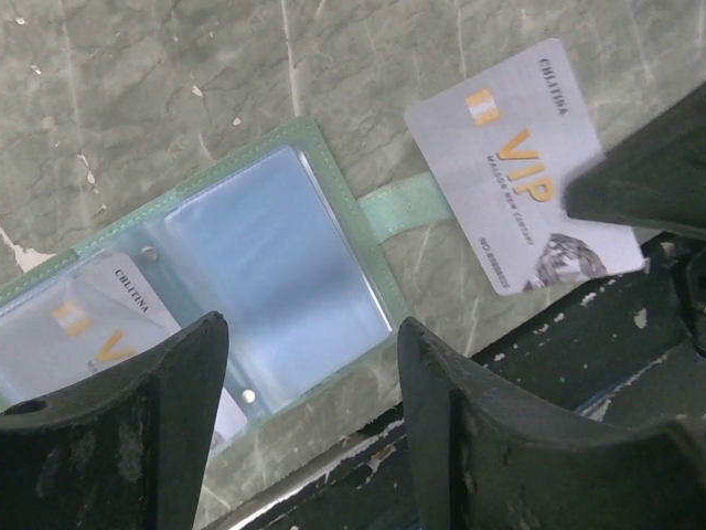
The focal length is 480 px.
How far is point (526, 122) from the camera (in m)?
0.151
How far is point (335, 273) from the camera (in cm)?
19.6
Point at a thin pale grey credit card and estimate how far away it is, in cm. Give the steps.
Pixel: (502, 131)
Endpoints: (459, 221), (601, 149)
Size in the image = sqrt((601 - 459)^2 + (221 - 149)^2) = 159 px
Real size: about 5.2 cm
Distance from the camera = focal length * real size / size in the image = 480 * 5.2 / 159 = 15.7 cm
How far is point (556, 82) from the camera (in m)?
0.142
